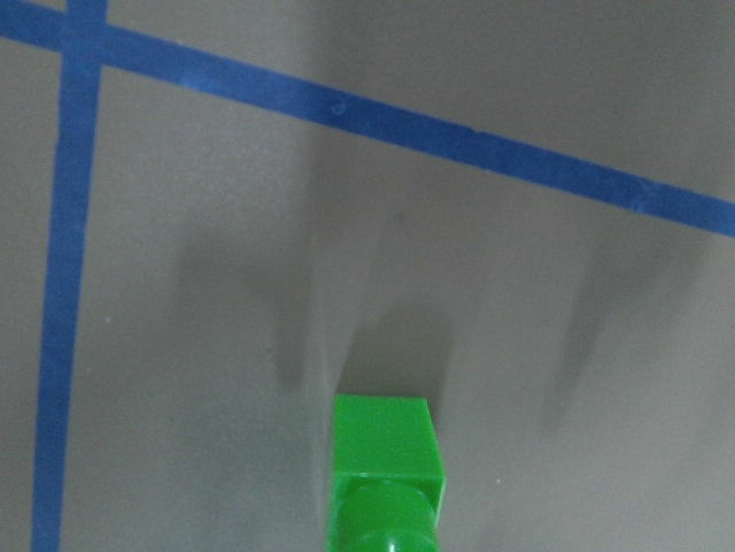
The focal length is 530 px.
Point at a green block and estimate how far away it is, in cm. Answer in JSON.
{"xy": [386, 478], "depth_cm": 14.6}
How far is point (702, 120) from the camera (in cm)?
15.1
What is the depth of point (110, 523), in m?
0.19
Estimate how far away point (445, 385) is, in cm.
17.8
